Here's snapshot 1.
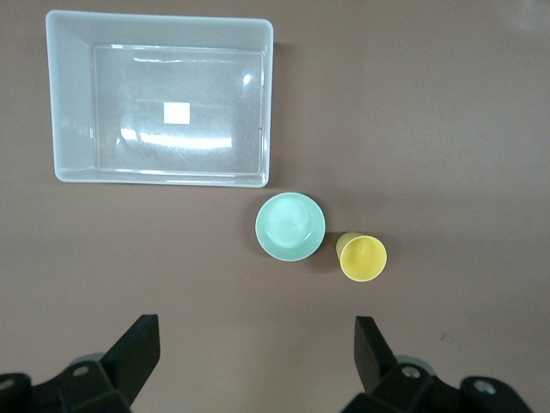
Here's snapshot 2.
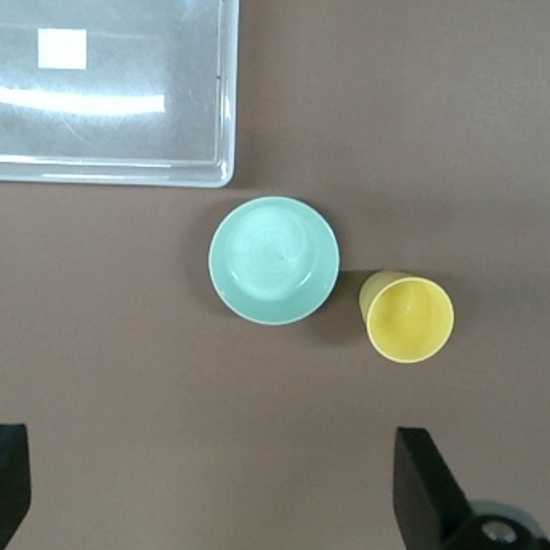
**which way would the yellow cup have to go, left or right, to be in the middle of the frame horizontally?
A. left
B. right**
A

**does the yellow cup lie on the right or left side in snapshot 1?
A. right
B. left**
A

